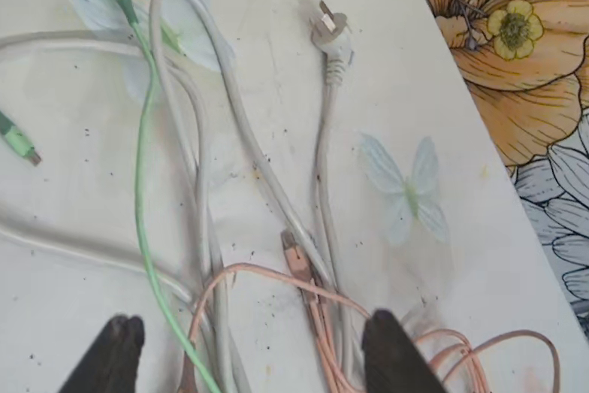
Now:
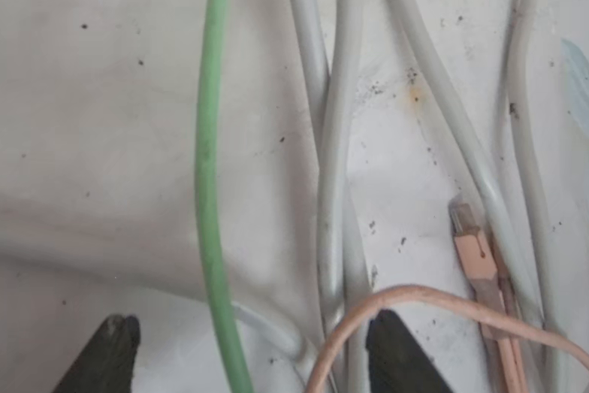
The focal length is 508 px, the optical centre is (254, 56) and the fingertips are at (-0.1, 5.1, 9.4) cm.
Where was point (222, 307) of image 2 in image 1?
[154, 281]
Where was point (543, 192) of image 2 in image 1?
[334, 224]
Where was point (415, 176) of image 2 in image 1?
[259, 219]
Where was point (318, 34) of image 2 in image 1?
[190, 153]
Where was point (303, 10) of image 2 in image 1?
[182, 142]
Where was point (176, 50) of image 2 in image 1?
[127, 167]
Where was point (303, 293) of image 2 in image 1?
[194, 277]
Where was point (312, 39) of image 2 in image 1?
[188, 156]
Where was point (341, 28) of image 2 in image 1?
[202, 149]
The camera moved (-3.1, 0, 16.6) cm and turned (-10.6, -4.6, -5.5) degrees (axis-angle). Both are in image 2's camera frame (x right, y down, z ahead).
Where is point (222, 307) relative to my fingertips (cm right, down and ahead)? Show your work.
Same point in image 1: (154, 281)
Lens distortion: small, but non-square pixels can throw off triangulation
Depth: about 10.7 cm
Right of the camera: about -0.7 cm
Down from the camera: about 5.0 cm
From the fingertips = (right, down, depth) - fingertips = (-0.7, 5.0, 10.7) - (-0.1, 5.1, 9.4) = (-0.6, -0.1, 1.3) cm
Between the fingers? maybe
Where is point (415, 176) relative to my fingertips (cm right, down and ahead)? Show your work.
Same point in image 1: (259, 219)
Lens distortion: small
Corrected for the turn = (259, 219) rotated by (10.6, 4.6, 5.5) degrees = (288, 122)
Parallax in x = 288 - 415 = -127 px
Pixels from centre = 288 - 254 = 34 px
Depth = (focal length * move right - pixels from centre * move ahead) / parallax = (508 * (-3.1) - 34 * 16.6) / (-127) = (-1574.8 - 564.4) / (-127) = -2139.2 / (-127) = 16.8 cm
Right of the camera: about 5.4 cm
Down from the camera: about 3.7 cm
From the fingertips = (right, down, depth) - fingertips = (5.4, 3.7, 16.8) - (-0.1, 5.1, 9.4) = (5.5, -1.4, 7.4) cm
Between the fingers? no
